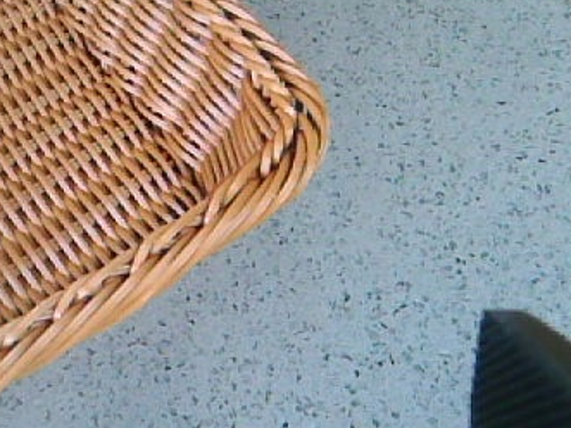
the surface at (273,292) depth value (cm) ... 30
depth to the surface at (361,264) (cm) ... 30
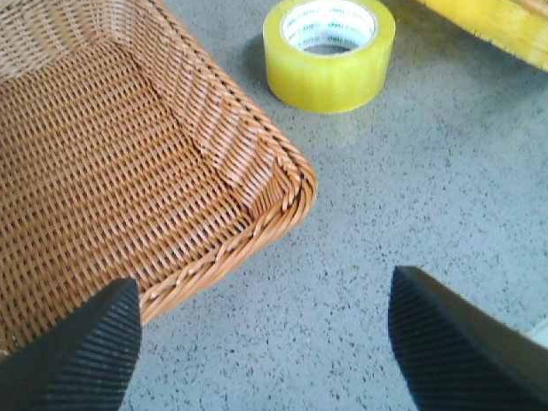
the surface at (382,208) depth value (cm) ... 32
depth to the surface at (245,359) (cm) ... 27
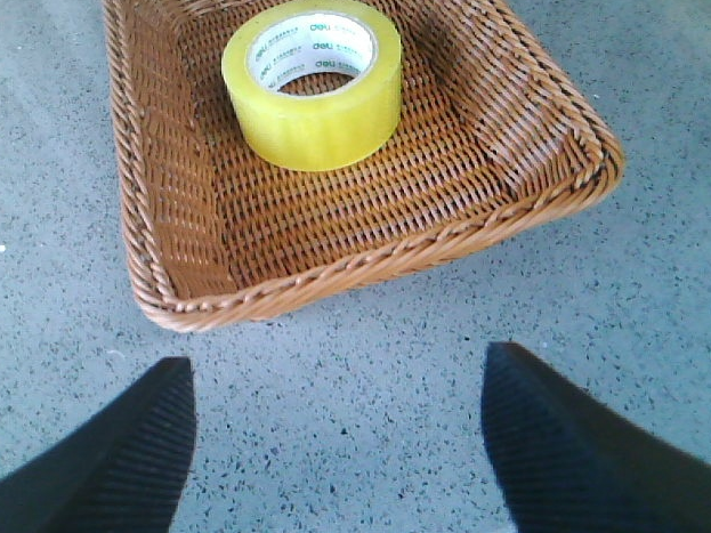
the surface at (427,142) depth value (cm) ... 36
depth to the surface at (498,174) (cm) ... 34
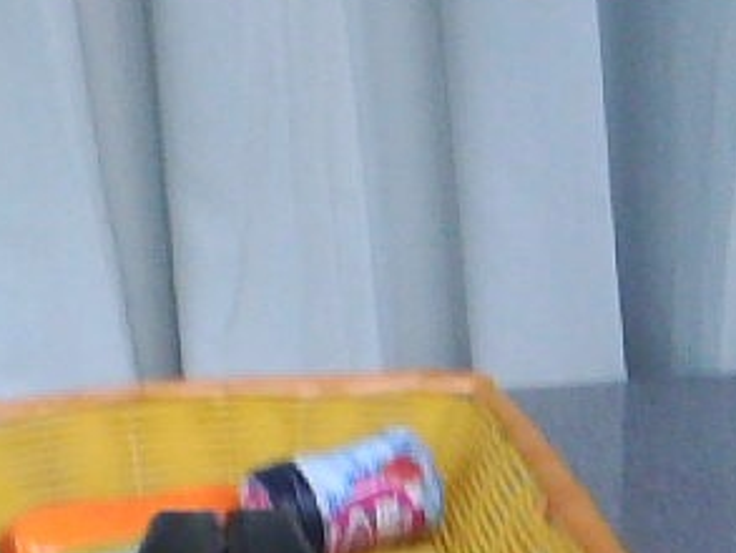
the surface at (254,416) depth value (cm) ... 59
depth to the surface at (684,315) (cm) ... 80
